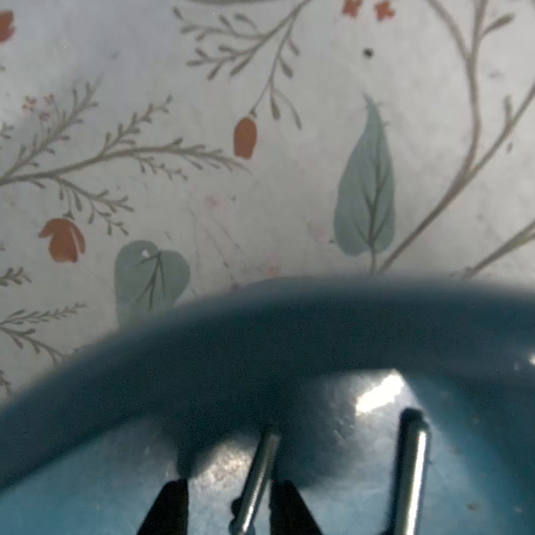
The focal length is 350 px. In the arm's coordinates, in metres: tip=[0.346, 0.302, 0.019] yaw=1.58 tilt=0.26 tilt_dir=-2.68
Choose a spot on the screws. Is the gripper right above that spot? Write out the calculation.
Screws: at (256, 482)
Going straight down, the gripper lands at: (237, 478)
Gap right in the image ≈ 0.006 m
Gap up in the image ≈ 0.001 m
Image right, in the arm's axes = (cos(yaw), sin(yaw)) = (cos(1.58), sin(1.58)) = (-0.009, 1.000)
Image up, in the arm's axes = (-sin(yaw), cos(yaw)) = (-1.000, -0.009)
Move = gap right × image right + gap up × image up = 0.006 × (-0.009, 1.000) + 0.001 × (-1.000, -0.009) = (-0.001, 0.006) m
Target = tip + move = (0.346, 0.302) + (-0.001, 0.006) = (0.345, 0.308) m
Length of the move = √((-0.001)² + 0.006²) = 0.006 m
Lined up (within 0.02 m)? 0.006 < 0.02, so yes
